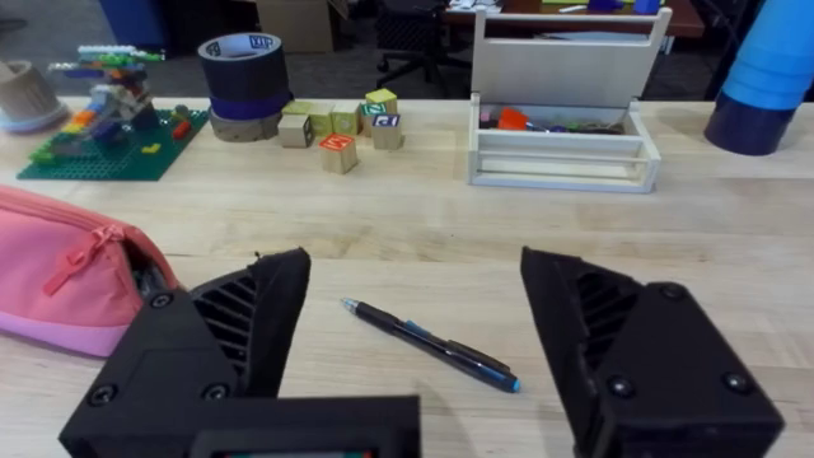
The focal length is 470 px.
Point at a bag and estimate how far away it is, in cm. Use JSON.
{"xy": [70, 274], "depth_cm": 31.1}
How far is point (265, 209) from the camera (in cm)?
46.0
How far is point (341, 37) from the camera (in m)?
3.317
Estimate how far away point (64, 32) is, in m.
3.614
